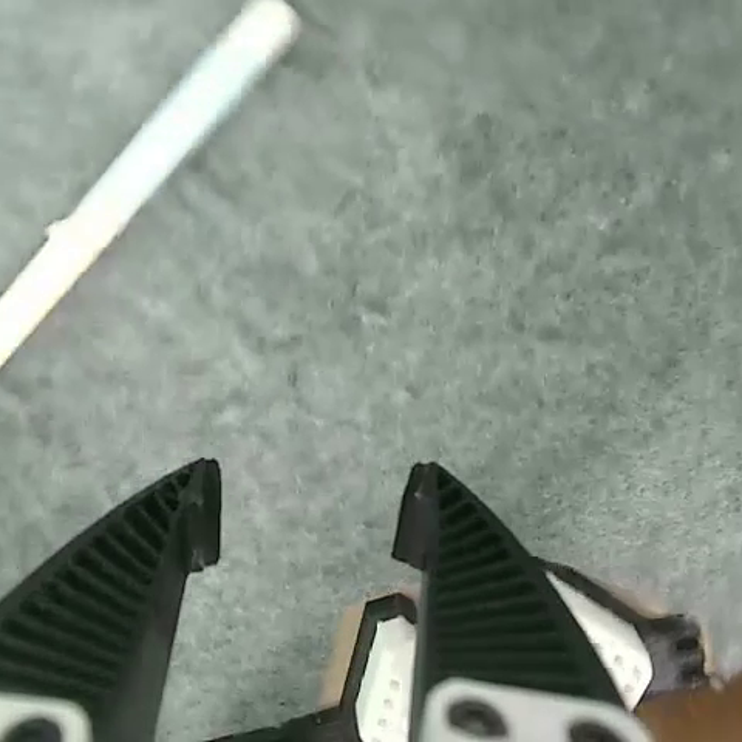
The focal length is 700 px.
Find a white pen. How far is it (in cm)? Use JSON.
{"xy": [119, 195], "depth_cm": 19.2}
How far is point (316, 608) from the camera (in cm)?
25.7
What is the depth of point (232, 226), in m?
0.197
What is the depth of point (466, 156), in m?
0.189
